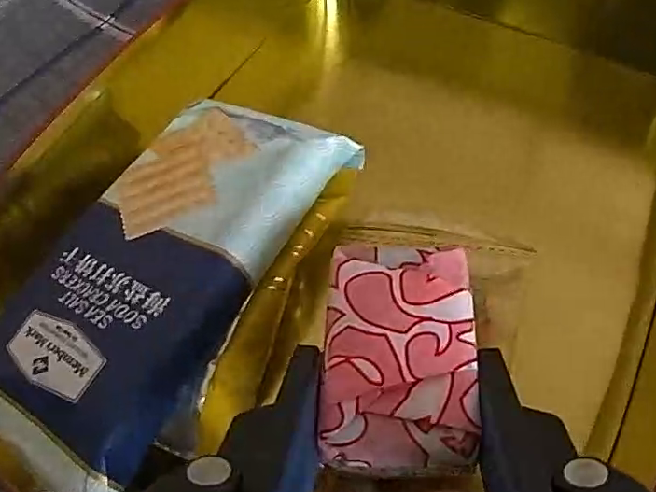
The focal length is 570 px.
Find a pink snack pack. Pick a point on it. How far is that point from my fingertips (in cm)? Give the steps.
Where the fingertips would meet: pixel (398, 368), depth ~ 12.9 cm
Pink snack pack: pixel (397, 405), depth ~ 10.2 cm
Forward = object depth - fingertip depth = 10.2 - 12.9 = -2.7 cm
Right of the fingertips ~ -0.1 cm
Down from the fingertips ~ -0.1 cm
Distance = sqrt(forward**2 + right**2 + down**2) = sqrt((-2.7)**2 + (-0.1)**2 + (-0.1)**2) = 2.7 cm
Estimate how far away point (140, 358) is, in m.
0.113
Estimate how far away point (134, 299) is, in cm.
12.3
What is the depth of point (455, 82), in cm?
21.8
